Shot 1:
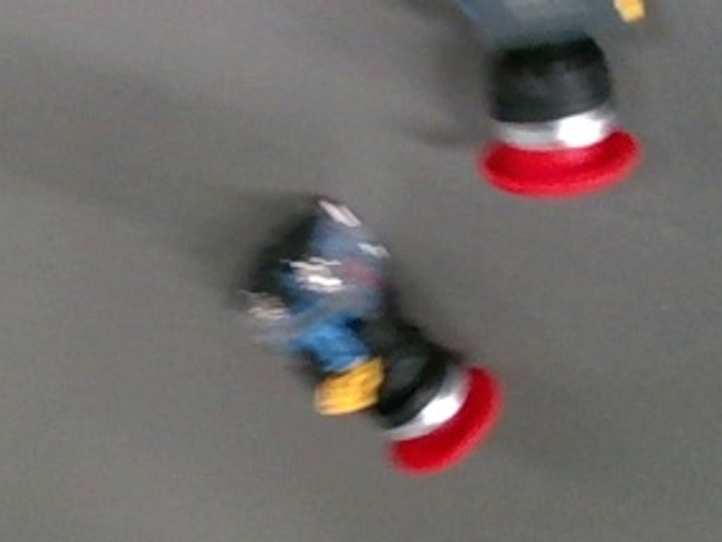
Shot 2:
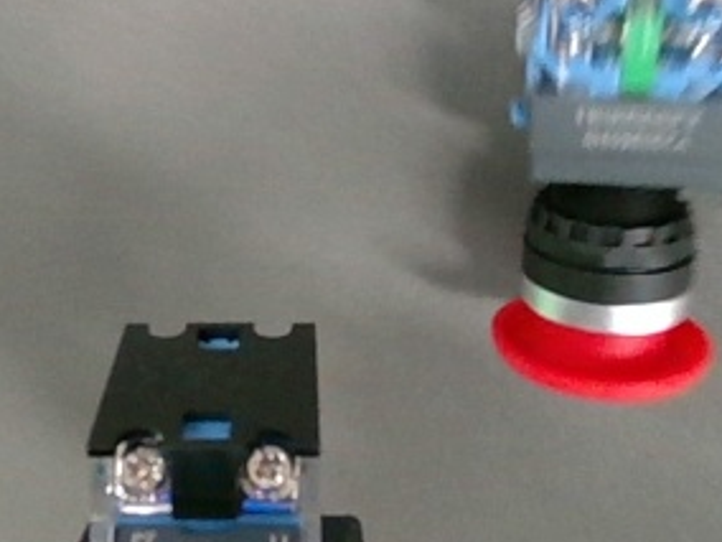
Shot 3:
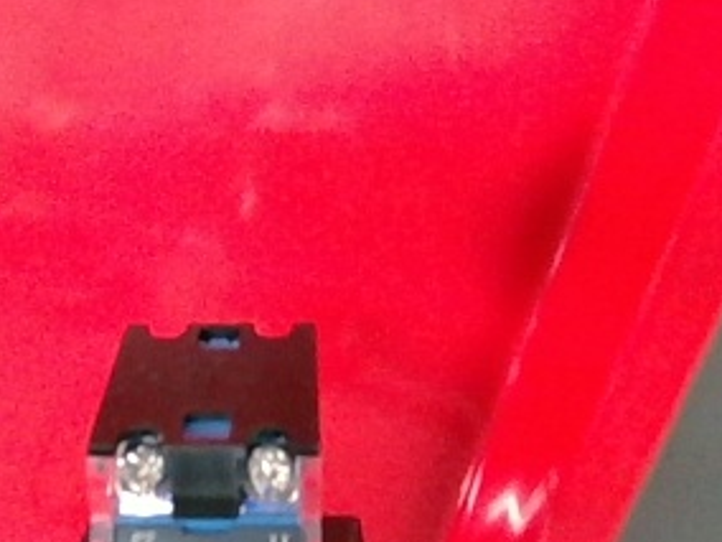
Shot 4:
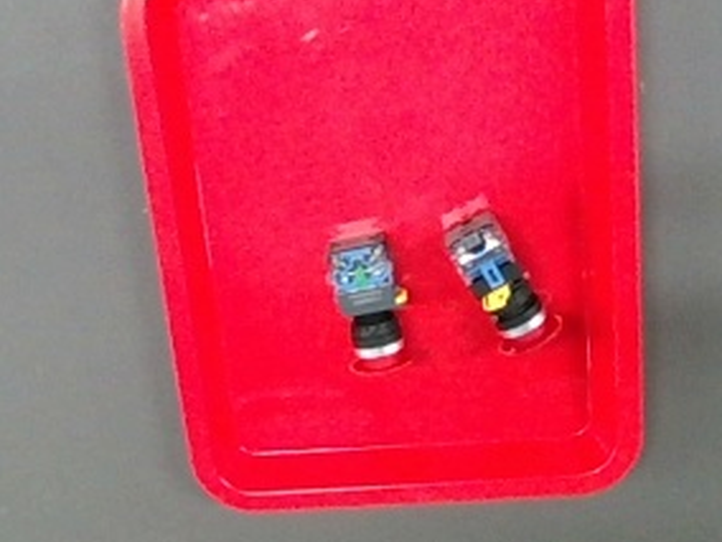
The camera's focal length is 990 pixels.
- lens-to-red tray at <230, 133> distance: 559 mm
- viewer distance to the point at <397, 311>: 588 mm
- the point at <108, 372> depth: 607 mm
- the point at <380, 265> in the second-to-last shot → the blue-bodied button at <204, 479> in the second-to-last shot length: 95 mm
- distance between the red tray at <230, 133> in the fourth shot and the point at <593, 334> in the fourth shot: 240 mm
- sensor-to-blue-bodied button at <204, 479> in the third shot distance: 120 mm
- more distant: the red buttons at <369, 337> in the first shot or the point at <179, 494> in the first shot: The point at <179, 494> in the first shot
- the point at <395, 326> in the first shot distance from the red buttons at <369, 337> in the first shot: 10 mm
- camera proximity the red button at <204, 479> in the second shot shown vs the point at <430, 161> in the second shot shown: The red button at <204, 479> in the second shot shown
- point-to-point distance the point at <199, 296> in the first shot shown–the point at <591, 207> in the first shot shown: 121 mm
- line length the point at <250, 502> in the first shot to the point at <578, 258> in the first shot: 148 mm
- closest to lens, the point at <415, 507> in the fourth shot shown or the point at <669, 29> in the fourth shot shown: The point at <669, 29> in the fourth shot shown
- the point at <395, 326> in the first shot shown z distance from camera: 277 mm
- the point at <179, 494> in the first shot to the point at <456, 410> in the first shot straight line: 119 mm
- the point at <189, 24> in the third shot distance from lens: 191 mm
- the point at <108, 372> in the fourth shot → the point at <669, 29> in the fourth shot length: 382 mm
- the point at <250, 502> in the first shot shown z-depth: 353 mm
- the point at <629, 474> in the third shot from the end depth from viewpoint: 219 mm
